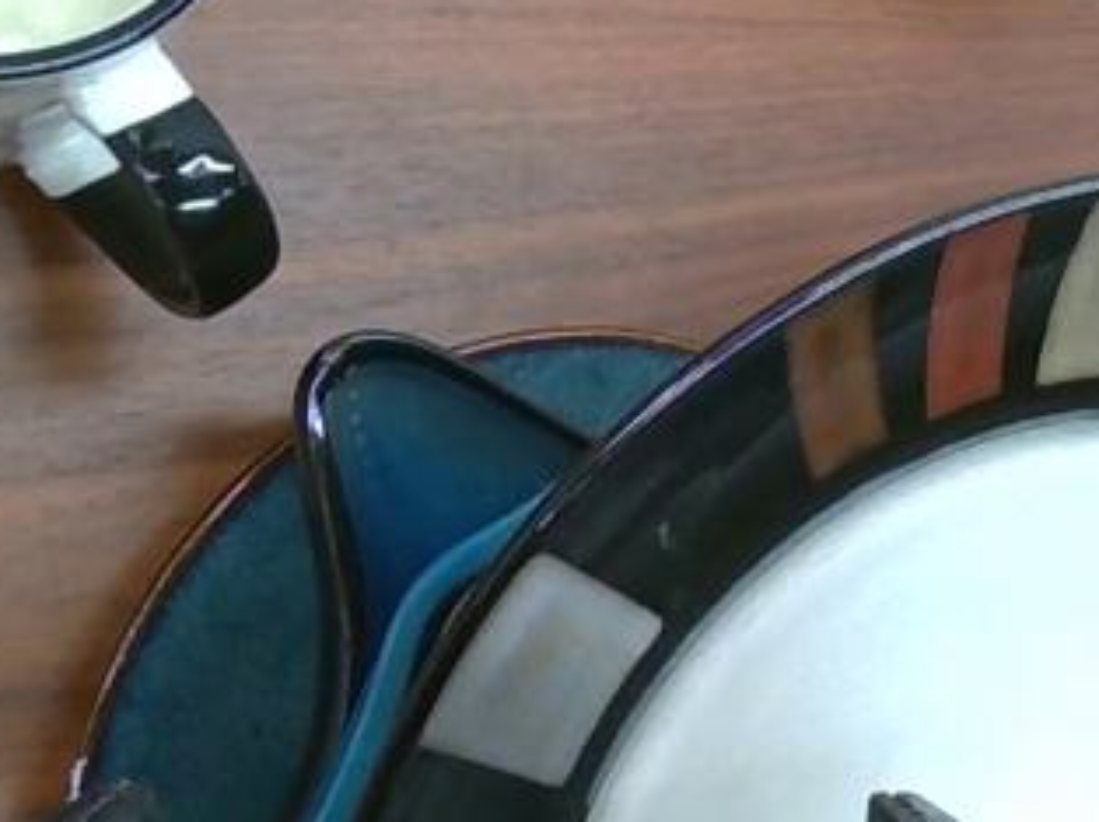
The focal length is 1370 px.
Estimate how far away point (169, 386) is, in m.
0.256
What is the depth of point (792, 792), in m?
0.195
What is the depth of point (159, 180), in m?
0.182
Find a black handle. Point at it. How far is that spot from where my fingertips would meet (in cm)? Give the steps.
Where the fingertips would meet: at (510, 814), depth: about 14.8 cm
Black handle: at (187, 225), depth: about 18.5 cm
Forward = object depth - fingertip depth = 18.5 - 14.8 = 3.7 cm
Right of the fingertips: about -4.6 cm
Down from the fingertips: about -7.4 cm
Straight-line distance = sqrt(forward^2 + right^2 + down^2) = sqrt(3.7^2 + (-4.6)^2 + (-7.4)^2) = 9.5 cm
